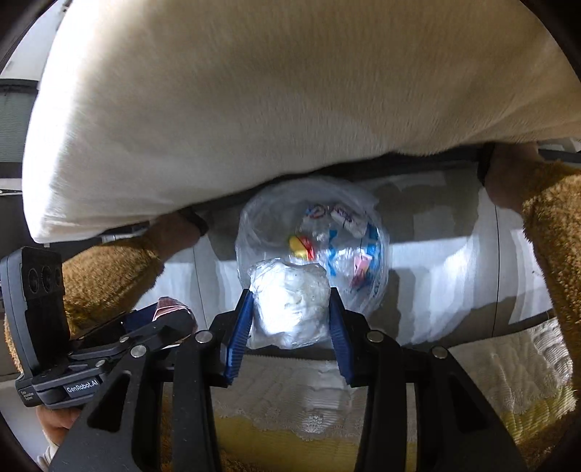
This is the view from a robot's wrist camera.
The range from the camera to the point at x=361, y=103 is 7 cm.
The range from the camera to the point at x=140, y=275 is 35 cm.
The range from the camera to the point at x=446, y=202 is 34 cm.
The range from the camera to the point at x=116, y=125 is 6 cm.
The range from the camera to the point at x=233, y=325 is 9 cm.
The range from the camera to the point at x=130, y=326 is 15 cm.
